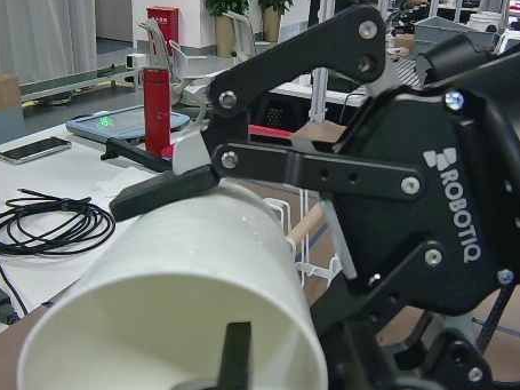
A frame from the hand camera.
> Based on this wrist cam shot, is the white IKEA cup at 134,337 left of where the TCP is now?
yep
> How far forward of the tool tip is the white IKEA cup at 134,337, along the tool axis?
3.6 cm
